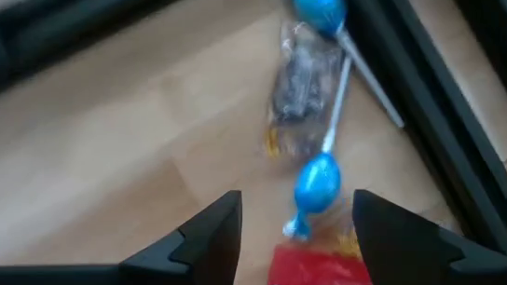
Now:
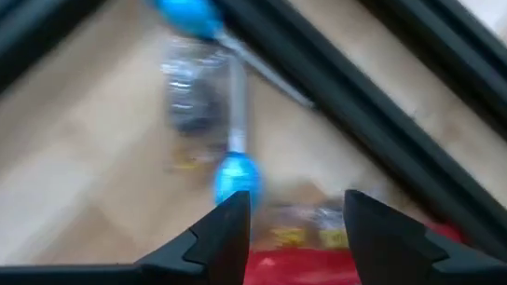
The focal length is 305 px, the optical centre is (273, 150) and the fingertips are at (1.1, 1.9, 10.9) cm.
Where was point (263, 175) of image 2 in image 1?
[340, 181]
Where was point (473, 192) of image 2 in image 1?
out of view
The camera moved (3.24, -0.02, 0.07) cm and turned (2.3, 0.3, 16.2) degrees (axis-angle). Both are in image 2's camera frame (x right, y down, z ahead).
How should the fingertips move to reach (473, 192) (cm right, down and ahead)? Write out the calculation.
Match in image 1: out of view, so can't triangulate
Depth ≈ 13.2 cm
Right of the camera = (x − centre x) × depth ÷ focal length = (473 − 273) × 13.2 ÷ 305 = 8.7 cm
Down from the camera = (y − centre y) × depth ÷ focal length = (192 − 150) × 13.2 ÷ 305 = 1.8 cm
Offset = (right, down, depth) − fingertips = (8.7, 1.8, 13.2) − (1.1, 1.9, 10.9) = (7.6, -0.1, 2.3) cm
Would closing now pinch that exact spot? no
